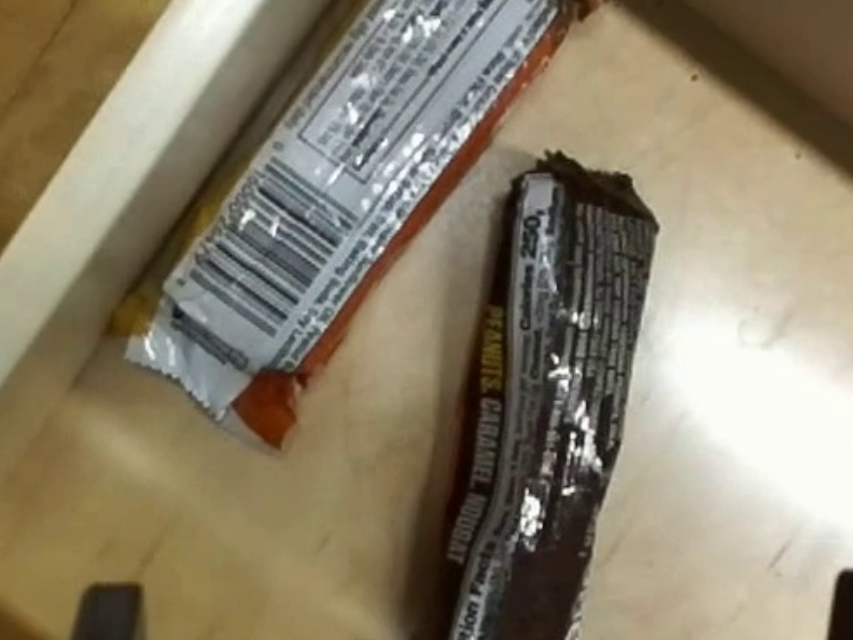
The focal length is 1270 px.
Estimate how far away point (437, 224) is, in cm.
29.3
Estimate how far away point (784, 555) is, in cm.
30.1
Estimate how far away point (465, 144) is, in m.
0.265
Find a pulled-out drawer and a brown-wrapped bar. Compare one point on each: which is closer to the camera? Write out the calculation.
Pulled-out drawer: at (255, 557), depth ≈ 30.8 cm
Brown-wrapped bar: at (548, 437), depth ≈ 27.1 cm
Depths: 27.1 < 30.8
Closer to the camera: brown-wrapped bar
